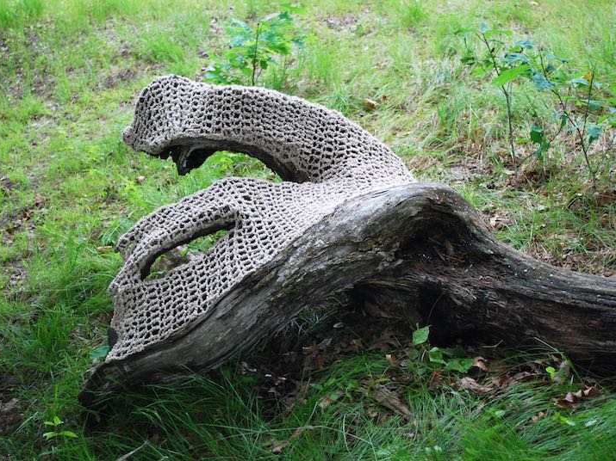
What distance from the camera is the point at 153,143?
3495 mm

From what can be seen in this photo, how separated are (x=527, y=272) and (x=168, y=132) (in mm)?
2056

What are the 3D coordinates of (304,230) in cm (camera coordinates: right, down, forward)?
(-2, 0, 298)

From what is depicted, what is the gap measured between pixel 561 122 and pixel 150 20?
5.32 meters

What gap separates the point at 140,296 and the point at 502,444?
182 centimetres

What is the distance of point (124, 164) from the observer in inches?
224

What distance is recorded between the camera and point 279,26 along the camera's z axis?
5.73 m

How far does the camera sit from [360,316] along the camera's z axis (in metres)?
3.43

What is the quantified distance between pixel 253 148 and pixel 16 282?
7.33 ft

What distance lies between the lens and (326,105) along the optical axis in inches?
224

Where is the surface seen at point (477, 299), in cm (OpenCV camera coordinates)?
(82, 34, 297)

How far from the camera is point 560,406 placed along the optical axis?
262 cm

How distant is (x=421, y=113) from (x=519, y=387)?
10.2ft

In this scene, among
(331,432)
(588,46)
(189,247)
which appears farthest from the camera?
(588,46)

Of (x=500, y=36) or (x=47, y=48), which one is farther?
(x=47, y=48)

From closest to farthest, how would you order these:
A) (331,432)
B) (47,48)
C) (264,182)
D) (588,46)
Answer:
(331,432), (264,182), (588,46), (47,48)

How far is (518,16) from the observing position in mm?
6253

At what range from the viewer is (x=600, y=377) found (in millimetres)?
2826

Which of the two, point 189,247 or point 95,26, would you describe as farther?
point 95,26

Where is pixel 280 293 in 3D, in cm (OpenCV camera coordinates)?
(-13, 30, 291)

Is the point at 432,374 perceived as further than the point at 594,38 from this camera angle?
No

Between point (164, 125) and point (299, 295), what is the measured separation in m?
1.31

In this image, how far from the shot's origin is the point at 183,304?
9.71 feet
